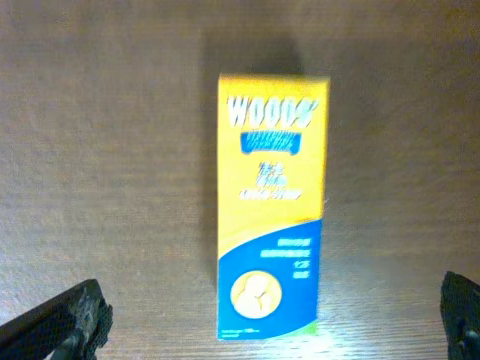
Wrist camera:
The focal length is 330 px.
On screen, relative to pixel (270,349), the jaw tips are higher.
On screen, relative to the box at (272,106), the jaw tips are lower.
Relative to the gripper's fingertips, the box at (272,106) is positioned 0.6 cm to the right, 3.6 cm up and 9.4 cm forward.
